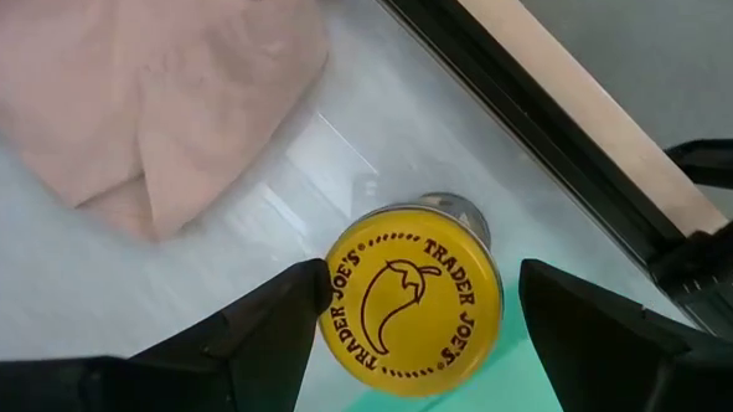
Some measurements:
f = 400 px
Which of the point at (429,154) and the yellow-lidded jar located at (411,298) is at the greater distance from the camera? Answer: That's the point at (429,154).
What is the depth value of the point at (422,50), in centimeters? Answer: Depth: 19.3 centimeters.
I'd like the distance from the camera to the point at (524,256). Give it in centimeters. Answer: Somewhere near 20.0 centimeters.
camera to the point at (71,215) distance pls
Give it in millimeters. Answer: It's roughly 238 millimeters from the lens.
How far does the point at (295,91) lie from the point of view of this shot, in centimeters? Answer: 19.6 centimeters, roughly.
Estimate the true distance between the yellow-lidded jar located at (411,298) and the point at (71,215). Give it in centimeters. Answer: Estimated: 22.8 centimeters.
